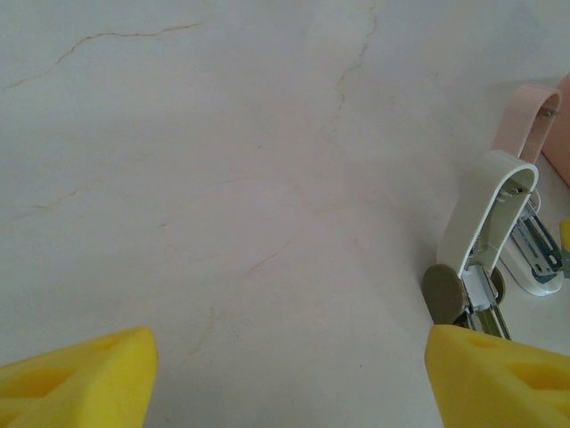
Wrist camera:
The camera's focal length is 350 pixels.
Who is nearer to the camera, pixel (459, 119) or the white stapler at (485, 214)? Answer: Pretty sure it's the white stapler at (485, 214).
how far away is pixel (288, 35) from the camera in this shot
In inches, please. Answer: 9.8 inches or so.
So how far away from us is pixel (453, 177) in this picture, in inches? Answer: The depth is 8.8 inches.
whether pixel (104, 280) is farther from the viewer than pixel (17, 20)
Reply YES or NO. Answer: NO
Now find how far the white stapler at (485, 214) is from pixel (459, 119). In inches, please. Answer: Somewhere around 5.4 inches.
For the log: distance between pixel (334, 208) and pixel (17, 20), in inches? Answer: About 8.1 inches.
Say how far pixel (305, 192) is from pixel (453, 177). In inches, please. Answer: About 4.1 inches, straight-line.
